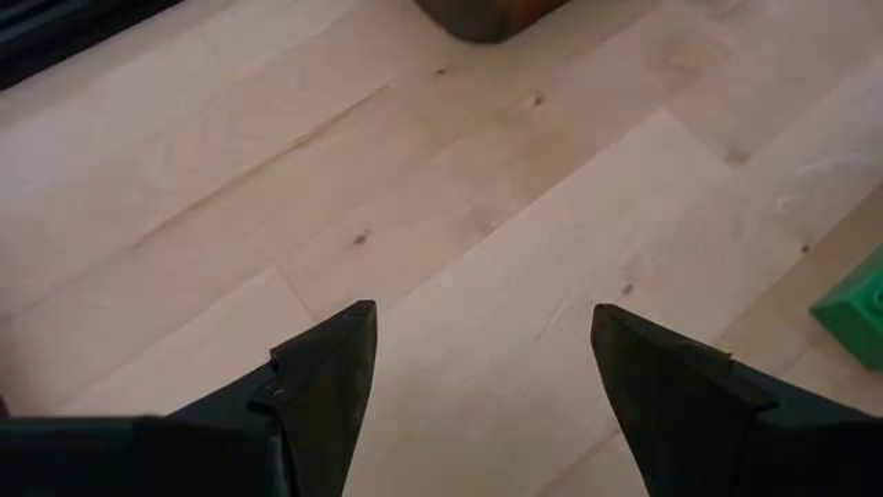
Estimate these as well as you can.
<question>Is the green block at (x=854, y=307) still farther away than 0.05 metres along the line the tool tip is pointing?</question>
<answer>yep</answer>
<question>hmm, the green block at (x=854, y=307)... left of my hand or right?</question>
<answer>right</answer>
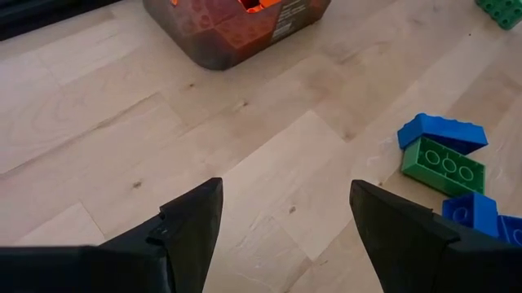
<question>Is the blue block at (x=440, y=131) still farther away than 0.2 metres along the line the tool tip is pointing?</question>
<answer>nope</answer>
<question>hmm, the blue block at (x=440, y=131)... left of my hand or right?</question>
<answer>right</answer>
